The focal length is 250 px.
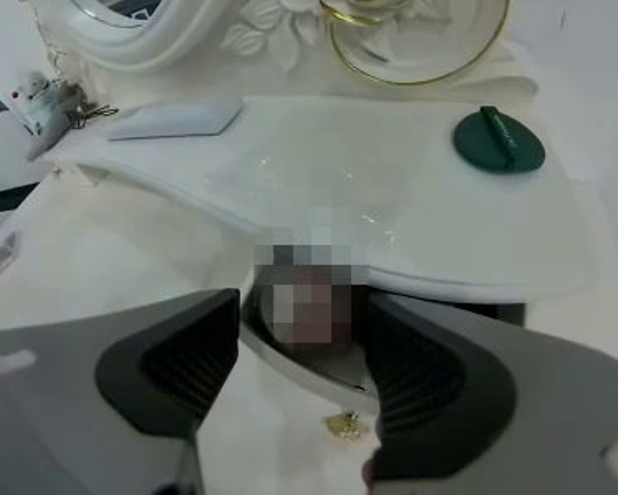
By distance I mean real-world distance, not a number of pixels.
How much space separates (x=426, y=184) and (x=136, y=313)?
138mm

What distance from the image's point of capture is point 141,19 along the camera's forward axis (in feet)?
0.603

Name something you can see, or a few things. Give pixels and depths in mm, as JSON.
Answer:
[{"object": "green compact", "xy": [499, 139], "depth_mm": 114}, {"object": "flat white palette", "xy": [176, 118], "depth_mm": 184}]

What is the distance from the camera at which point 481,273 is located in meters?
0.100

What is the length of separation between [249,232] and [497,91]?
0.603 ft

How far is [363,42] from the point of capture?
12.6 cm

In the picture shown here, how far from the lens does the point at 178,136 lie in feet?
0.650

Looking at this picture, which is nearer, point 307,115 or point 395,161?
point 395,161

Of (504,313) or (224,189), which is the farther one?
(224,189)

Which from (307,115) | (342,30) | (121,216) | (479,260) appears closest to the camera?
(479,260)

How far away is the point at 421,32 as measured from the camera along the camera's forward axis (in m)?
0.108

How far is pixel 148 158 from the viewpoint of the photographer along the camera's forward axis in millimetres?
192

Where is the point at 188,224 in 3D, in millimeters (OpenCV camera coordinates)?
(-138, -22, 270)

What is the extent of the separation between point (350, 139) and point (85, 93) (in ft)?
1.617

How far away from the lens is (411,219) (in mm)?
117

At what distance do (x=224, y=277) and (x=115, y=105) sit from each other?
343 millimetres

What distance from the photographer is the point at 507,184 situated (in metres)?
0.111

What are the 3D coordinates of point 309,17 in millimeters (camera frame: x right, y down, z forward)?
(1, -154, 123)
